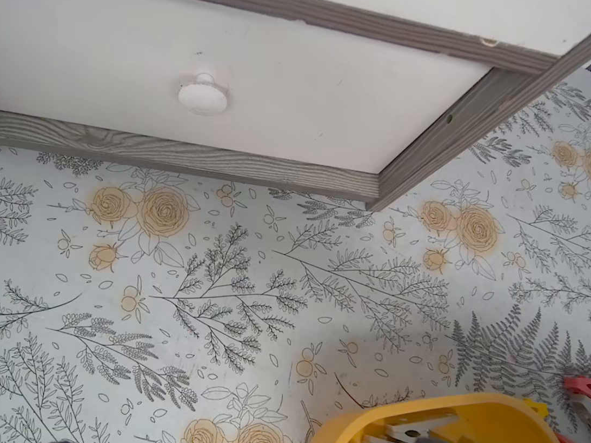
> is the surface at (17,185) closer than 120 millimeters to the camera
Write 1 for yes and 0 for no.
0
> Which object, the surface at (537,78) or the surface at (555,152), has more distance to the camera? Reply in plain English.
The surface at (555,152), I'd say.
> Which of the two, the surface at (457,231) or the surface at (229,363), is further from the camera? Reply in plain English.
Farther: the surface at (457,231)
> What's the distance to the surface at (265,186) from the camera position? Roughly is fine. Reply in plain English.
It's about 297 millimeters away.
